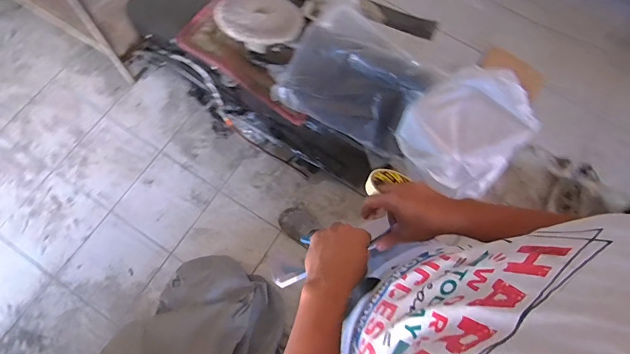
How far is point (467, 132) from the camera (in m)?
0.86
